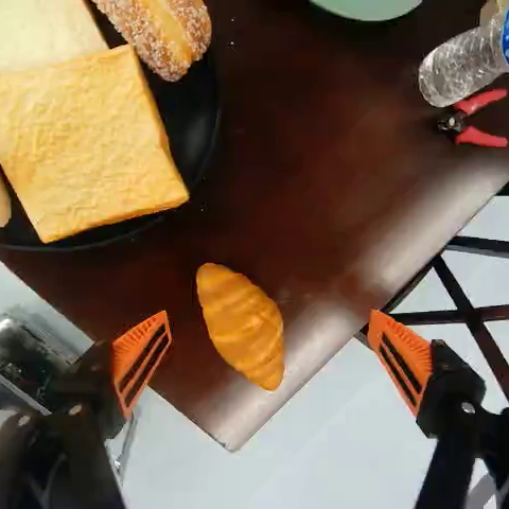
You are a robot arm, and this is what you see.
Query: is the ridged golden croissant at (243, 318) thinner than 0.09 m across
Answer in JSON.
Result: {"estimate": true}
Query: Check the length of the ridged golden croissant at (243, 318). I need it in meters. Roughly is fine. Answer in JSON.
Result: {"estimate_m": 0.12}
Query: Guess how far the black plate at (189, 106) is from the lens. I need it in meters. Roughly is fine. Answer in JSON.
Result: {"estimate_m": 0.21}
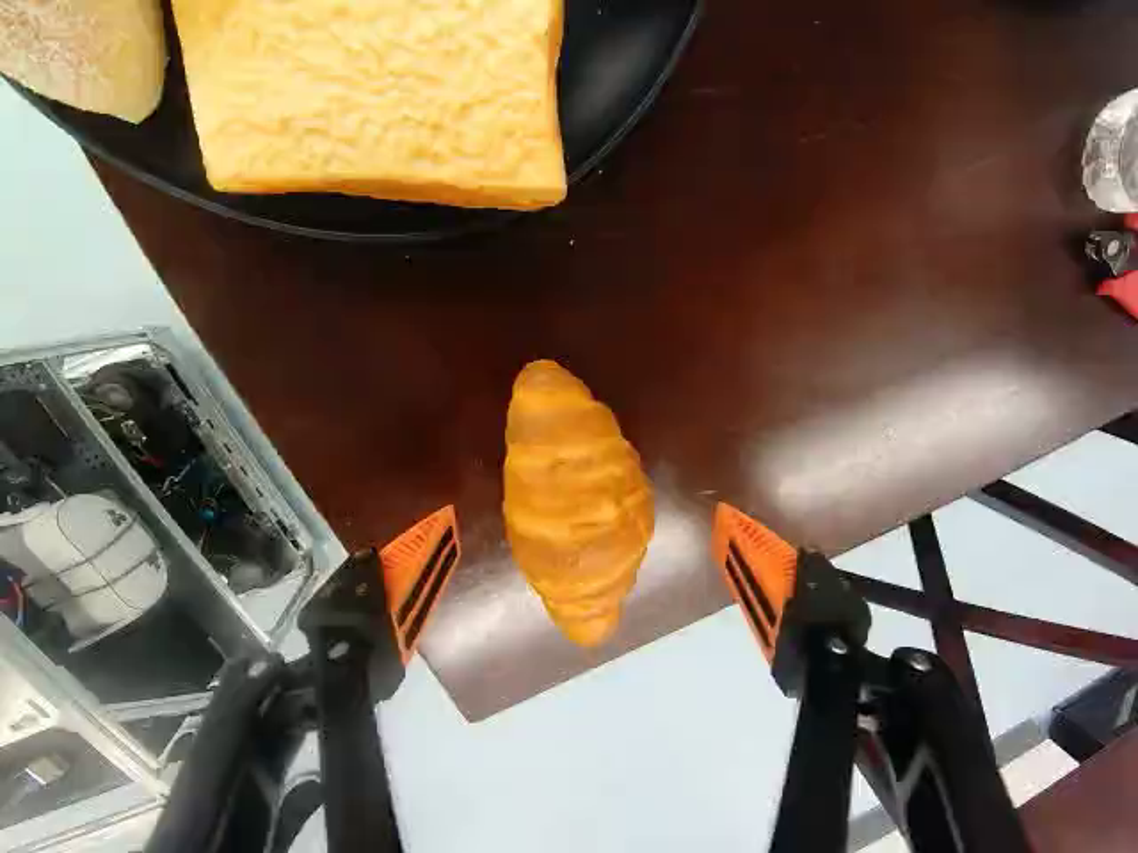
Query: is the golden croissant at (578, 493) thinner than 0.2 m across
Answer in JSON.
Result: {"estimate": true}
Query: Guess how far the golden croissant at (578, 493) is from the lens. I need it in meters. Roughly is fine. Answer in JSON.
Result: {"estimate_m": 0.17}
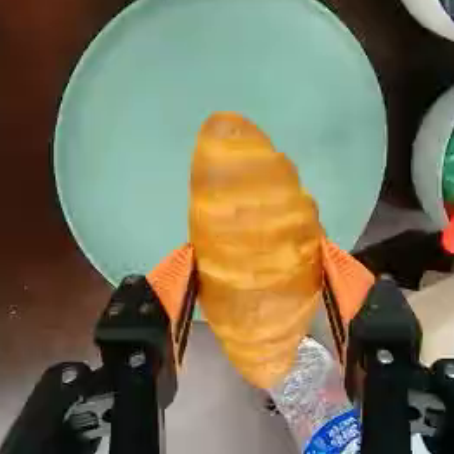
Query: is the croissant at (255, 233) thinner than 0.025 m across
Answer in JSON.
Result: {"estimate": false}
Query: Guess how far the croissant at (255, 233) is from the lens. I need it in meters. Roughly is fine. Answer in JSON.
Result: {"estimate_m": 0.17}
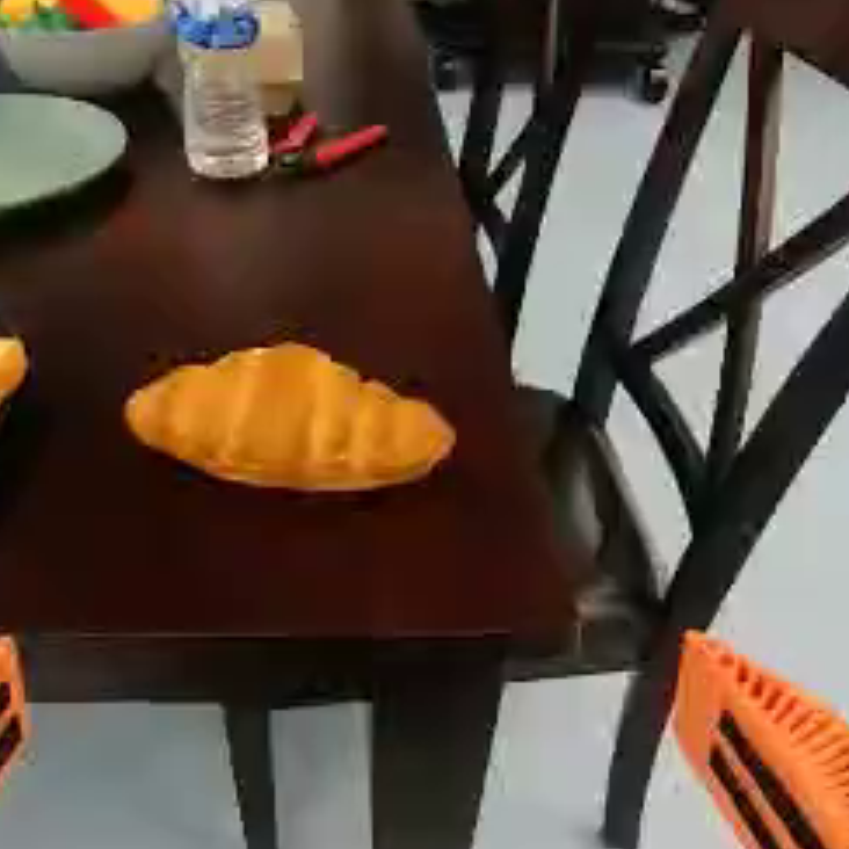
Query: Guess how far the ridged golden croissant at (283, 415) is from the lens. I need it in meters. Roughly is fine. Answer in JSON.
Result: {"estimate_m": 0.34}
